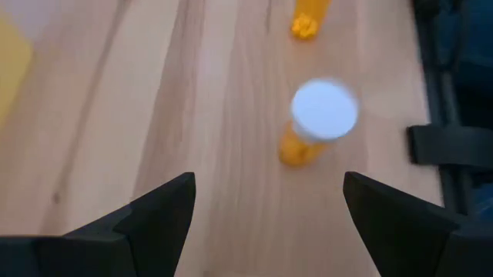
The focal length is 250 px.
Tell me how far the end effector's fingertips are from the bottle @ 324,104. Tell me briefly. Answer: 4.1 cm.
